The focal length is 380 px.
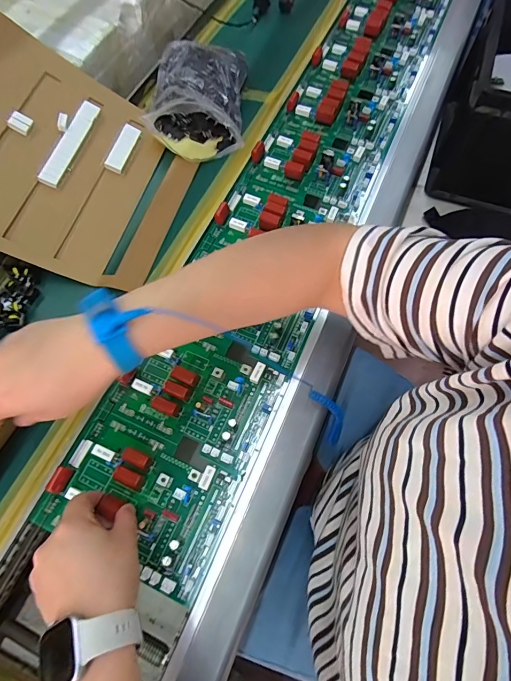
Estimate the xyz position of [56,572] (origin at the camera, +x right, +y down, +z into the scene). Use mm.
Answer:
(-141, 164, 269)

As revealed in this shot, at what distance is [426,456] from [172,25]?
0.813 m

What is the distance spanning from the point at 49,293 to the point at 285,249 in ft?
1.045

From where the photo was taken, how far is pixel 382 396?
0.555 m

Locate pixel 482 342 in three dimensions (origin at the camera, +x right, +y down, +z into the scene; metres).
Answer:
(0.148, 0.002, 0.248)

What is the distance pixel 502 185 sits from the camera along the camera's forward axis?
0.723m

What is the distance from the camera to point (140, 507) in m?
0.369

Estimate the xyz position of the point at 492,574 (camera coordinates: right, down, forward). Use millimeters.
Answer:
(121, 120, 195)

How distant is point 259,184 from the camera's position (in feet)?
1.736

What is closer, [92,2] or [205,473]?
[205,473]

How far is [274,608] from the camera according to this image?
45.8 centimetres

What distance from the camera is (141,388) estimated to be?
1.345 feet

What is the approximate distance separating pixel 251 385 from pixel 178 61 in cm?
47.0

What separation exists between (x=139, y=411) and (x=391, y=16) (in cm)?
77.1

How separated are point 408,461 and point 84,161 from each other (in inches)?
20.53

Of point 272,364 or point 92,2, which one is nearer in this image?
point 272,364

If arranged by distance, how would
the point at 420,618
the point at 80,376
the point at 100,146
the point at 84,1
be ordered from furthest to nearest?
the point at 84,1, the point at 100,146, the point at 80,376, the point at 420,618

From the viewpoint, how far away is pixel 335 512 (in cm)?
42.0

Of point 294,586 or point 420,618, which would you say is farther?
point 294,586

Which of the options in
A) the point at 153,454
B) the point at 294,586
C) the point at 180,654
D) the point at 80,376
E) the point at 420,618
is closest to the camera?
the point at 420,618

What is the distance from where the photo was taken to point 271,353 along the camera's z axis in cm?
43.0

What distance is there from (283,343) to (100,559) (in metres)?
0.266

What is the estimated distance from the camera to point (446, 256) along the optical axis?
27.6 centimetres
